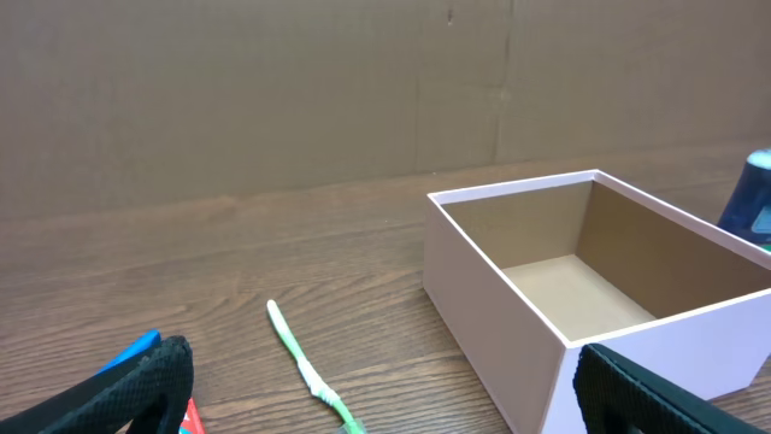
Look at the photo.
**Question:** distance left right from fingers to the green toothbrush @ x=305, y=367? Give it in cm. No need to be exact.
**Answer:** 6 to the left

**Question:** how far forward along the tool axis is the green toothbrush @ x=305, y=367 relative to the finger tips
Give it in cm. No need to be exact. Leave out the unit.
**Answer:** 15

